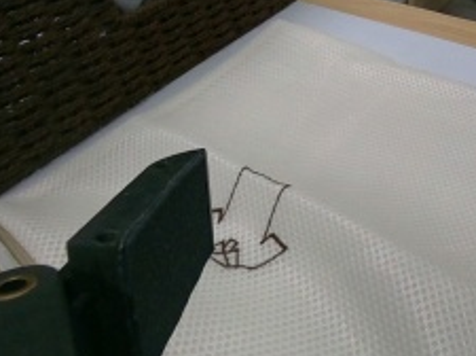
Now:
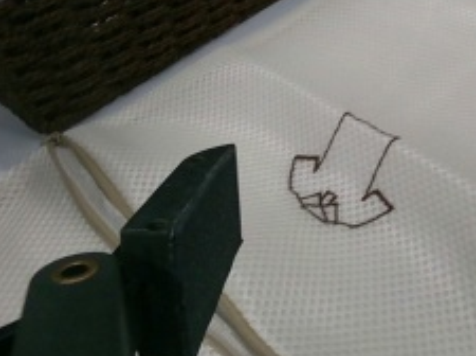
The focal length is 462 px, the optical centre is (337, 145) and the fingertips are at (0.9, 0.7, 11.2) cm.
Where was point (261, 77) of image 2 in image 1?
[169, 141]
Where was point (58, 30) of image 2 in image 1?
out of view
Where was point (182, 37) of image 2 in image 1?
[98, 109]
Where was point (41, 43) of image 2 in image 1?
out of view
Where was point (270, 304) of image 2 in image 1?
[172, 346]
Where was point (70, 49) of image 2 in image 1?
out of view
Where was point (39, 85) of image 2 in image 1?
out of view
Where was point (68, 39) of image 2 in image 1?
out of view
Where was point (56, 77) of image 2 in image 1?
out of view
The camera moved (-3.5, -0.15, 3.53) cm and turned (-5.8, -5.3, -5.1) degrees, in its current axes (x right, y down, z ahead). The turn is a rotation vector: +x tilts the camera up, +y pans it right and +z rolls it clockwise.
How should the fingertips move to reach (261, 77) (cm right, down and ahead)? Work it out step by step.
Same point in image 1: (169, 141)
Lens distortion: small
With the camera's turn undone = (169, 141) rotated by (5.8, 5.3, 5.1) degrees = (218, 82)
Disparity in x = 218 - 261 = -43 px
Pixels from centre = 218 - 337 = -119 px
Depth = (focal length * move right - pixels from centre * move ahead) / disparity = (462 * (-3.5) - (-119) * 3.53) / (-43) = (-1617 - (-420.07)) / (-43) = -1196.93 / (-43) = 27.8 cm
Right of the camera = (x - centre x) * depth / focal length = (261 - 337) * 27.8 / 462 = -4.6 cm
Down from the camera = (y - centre y) * depth / focal length = (77 - 145) * 27.8 / 462 = -4.1 cm
From the fingertips = (right, down, depth) - fingertips = (-4.6, -4.1, 27.8) - (0.9, 0.7, 11.2) = (-5.5, -4.8, 16.6) cm
Between the fingers? no
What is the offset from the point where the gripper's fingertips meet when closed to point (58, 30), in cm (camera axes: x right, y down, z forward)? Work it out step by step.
Same point in image 1: out of view, so can't triangulate
Estimated depth ≈ 24.6 cm
Right of the camera ≈ -15.0 cm
Down from the camera ≈ -6.2 cm
From the fingertips = (right, down, depth) - fingertips = (-15.0, -6.2, 24.6) - (0.9, 0.7, 11.2) = (-15.9, -6.9, 13.4) cm
Between the fingers? no
